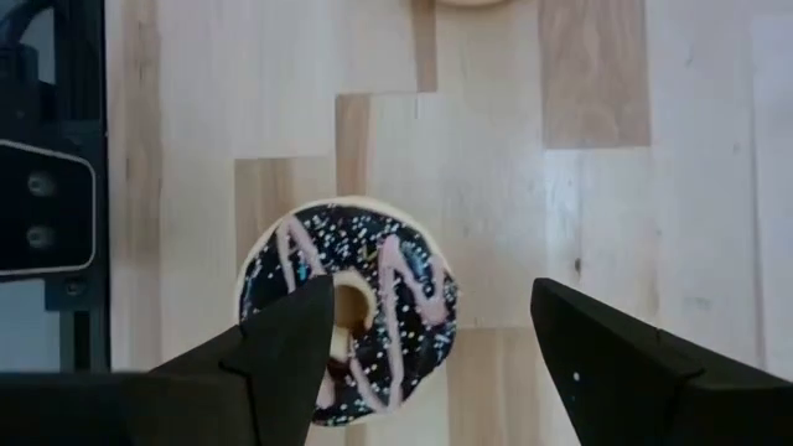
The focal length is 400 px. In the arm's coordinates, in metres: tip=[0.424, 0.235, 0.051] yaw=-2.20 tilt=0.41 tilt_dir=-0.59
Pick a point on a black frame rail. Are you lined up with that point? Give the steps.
Black frame rail: pixel (50, 198)
Spot straight below the gripper: (430, 283)
Offset right in the picture ≈ -0.131 m
Offset up in the picture ≈ 0.029 m
Picture right, in the arm's axes = (cos(yaw), sin(yaw)) = (cos(-2.20), sin(-2.20)) = (-0.589, -0.808)
Picture up, in the arm's axes = (-sin(yaw), cos(yaw)) = (0.808, -0.589)
Move = offset right × picture right + offset up × picture up = -0.131 × (-0.589, -0.808) + 0.029 × (0.808, -0.589) = (0.101, 0.089) m
Target = tip + move = (0.424, 0.235) + (0.101, 0.089) = (0.525, 0.324) m
Length of the move = √(0.101² + 0.089²) = 0.135 m
Lined up (within 0.02 m)? 0.135 ≥ 0.02, so no
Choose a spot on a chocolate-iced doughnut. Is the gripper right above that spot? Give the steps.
Chocolate-iced doughnut: pixel (377, 310)
Spot straight below the gripper: (430, 283)
Offset right in the picture ≈ -0.019 m
Offset up in the picture ≈ -0.010 m
Picture right, in the arm's axes = (cos(yaw), sin(yaw)) = (cos(-2.20), sin(-2.20)) = (-0.589, -0.808)
Picture up, in the arm's axes = (-sin(yaw), cos(yaw)) = (0.808, -0.589)
Move = offset right × picture right + offset up × picture up = -0.019 × (-0.589, -0.808) + (-0.010) × (0.808, -0.589) = (0.003, 0.021) m
Target = tip + move = (0.424, 0.235) + (0.003, 0.021) = (0.427, 0.256) m
Length of the move = √(0.003² + 0.021²) = 0.021 m
Lined up (within 0.02 m)? 0.021 ≥ 0.02, so no
